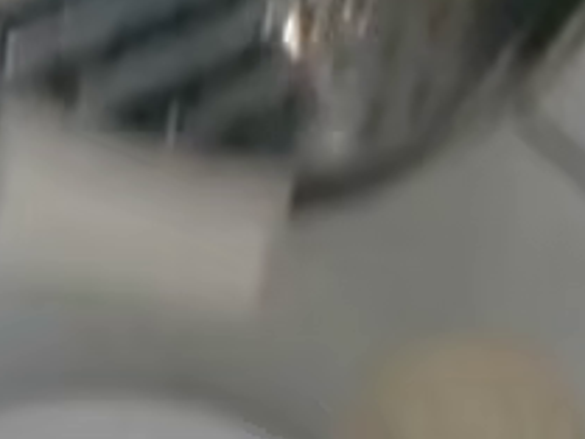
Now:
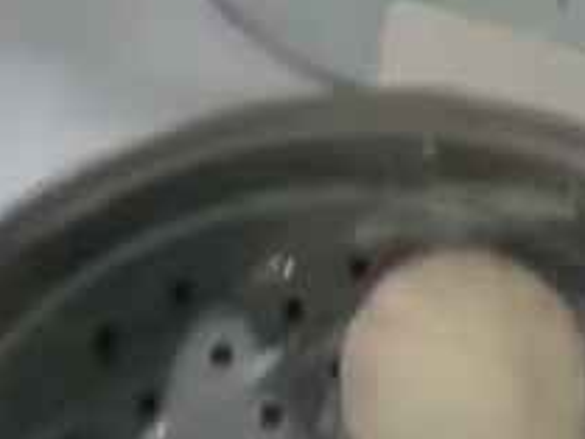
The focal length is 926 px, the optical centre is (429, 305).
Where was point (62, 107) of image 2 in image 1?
out of view
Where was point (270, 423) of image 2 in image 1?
out of view
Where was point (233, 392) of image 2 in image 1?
out of view
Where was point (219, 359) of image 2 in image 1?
out of view
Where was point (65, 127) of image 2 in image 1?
out of view
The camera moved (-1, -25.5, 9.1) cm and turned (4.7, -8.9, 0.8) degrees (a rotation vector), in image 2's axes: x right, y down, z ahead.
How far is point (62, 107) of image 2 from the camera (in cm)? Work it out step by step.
Same point in image 1: out of view, so can't triangulate
Depth by eye ≈ 41.7 cm
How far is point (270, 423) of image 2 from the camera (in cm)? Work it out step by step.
Same point in image 1: out of view, so can't triangulate
Depth by eye ≈ 27.2 cm
